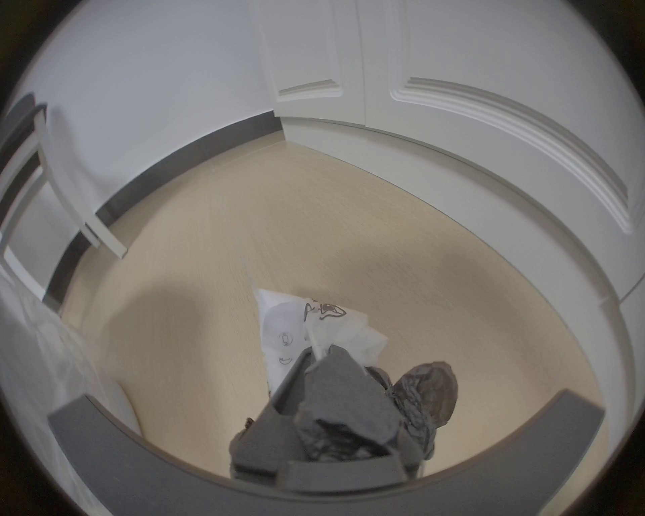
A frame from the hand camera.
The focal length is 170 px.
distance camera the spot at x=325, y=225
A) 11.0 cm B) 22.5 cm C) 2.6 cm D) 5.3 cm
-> B)
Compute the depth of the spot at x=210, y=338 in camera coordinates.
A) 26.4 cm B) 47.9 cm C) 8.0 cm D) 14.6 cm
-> D)
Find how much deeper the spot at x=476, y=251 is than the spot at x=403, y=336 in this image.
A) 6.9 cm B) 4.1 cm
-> B)
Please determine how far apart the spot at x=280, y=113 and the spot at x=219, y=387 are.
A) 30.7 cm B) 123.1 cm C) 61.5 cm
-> C)
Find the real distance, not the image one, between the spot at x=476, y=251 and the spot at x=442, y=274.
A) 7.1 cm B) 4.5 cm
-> A)
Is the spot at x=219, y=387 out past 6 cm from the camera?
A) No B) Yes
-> B)
